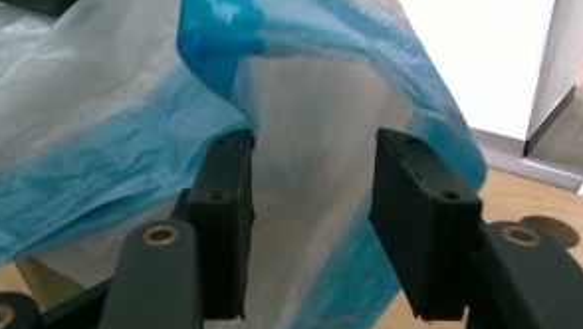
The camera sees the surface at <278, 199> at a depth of 138mm.
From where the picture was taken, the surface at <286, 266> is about 141mm away.
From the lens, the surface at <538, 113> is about 1738mm away.
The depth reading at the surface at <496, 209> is 444mm.
